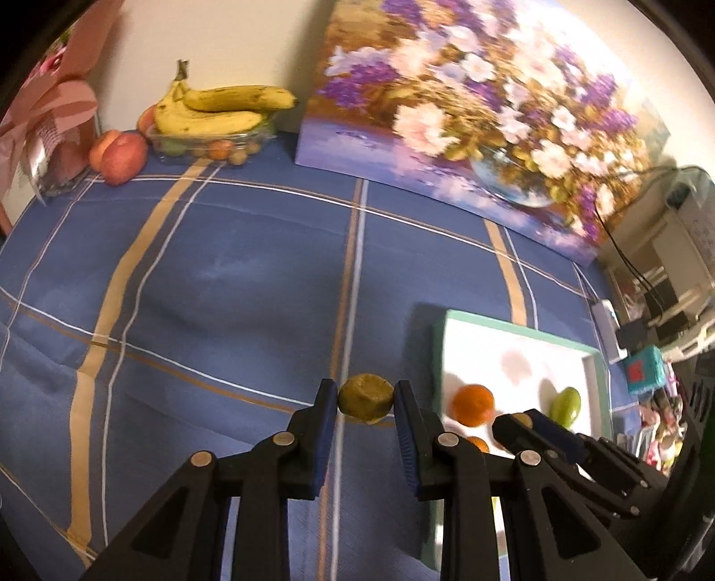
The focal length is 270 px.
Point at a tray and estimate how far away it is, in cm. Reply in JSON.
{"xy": [525, 366], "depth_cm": 27.0}
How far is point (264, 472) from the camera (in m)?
0.060
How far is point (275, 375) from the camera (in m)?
0.202
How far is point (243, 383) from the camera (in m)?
0.191
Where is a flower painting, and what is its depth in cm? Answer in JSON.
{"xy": [497, 110], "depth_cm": 24.7}
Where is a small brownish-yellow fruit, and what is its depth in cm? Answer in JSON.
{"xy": [366, 396], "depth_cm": 11.0}
